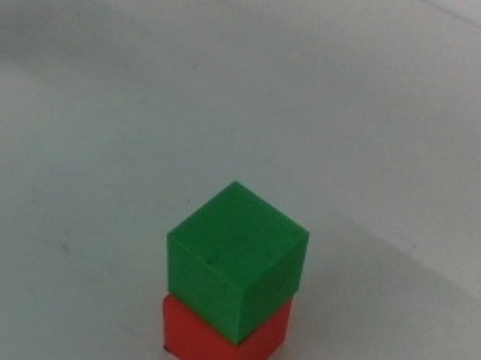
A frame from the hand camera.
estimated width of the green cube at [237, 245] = 2.7 inches.
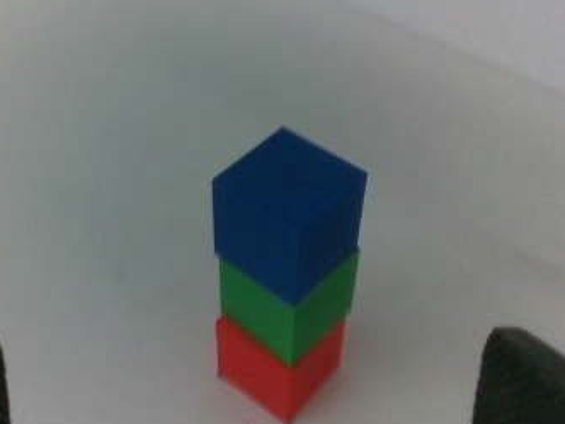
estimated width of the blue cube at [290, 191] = 2.8 inches.
